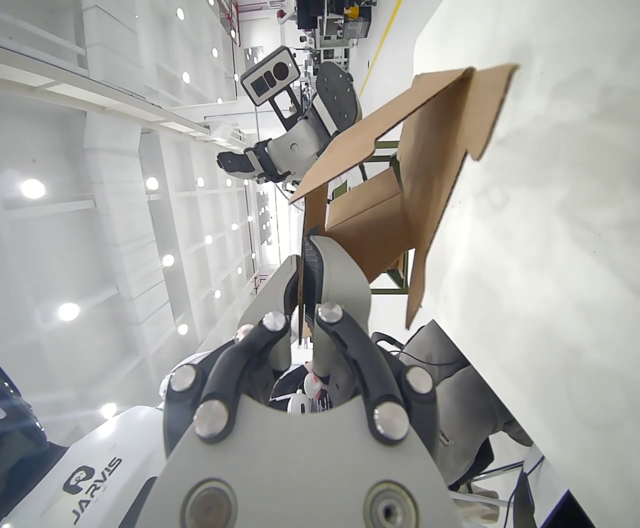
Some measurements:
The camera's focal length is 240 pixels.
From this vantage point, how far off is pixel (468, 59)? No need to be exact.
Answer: 1 foot
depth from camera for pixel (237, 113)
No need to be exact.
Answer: 15 feet
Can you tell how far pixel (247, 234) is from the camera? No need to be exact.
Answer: 21 feet
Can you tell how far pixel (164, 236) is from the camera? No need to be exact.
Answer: 14 feet
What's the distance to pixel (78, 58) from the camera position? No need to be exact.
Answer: 10 feet
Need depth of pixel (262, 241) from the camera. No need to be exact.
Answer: 21 feet
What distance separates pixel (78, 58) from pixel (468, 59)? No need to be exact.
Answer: 16 feet
